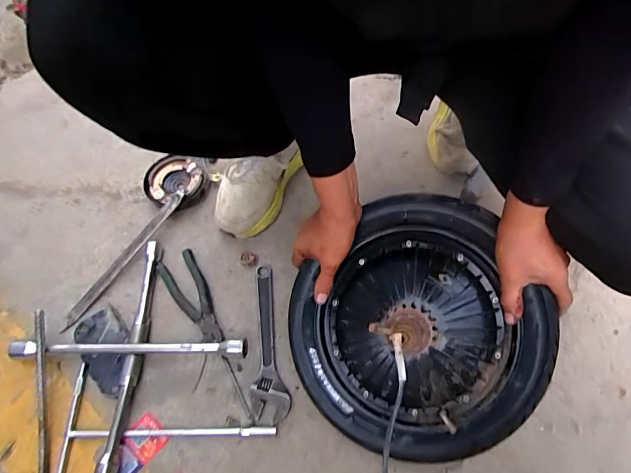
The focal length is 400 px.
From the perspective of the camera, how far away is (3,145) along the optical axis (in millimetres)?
817

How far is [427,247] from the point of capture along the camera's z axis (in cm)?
50.1

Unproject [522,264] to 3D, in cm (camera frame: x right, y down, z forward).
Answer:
(23.5, 3.3, 43.1)

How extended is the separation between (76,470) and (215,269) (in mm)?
331

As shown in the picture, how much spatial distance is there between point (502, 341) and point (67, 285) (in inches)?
26.10

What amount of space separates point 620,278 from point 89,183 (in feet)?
2.75

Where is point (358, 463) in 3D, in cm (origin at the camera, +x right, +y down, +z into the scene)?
(6.2, 32.0, 53.4)

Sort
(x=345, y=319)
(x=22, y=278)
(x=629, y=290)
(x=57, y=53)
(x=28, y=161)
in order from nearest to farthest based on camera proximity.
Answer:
(x=57, y=53) < (x=629, y=290) < (x=345, y=319) < (x=22, y=278) < (x=28, y=161)

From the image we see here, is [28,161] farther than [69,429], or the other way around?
[28,161]

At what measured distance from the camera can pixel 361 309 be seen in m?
0.51

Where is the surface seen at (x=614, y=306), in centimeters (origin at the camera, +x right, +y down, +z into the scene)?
(49.0, 11.5, 60.2)

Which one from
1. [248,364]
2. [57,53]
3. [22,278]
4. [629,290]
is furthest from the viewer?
[22,278]

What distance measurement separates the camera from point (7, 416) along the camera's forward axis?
0.59 meters

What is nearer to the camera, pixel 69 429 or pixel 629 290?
pixel 629 290

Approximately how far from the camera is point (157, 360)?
2.025 feet

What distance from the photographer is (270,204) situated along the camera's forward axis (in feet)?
2.29

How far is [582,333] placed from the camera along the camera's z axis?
1.929 feet

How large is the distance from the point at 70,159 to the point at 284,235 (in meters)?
0.45

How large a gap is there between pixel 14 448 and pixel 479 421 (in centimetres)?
62.5

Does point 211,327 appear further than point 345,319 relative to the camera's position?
Yes

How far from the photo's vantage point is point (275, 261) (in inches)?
26.78

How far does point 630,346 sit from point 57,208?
988 millimetres

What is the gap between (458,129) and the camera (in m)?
0.70
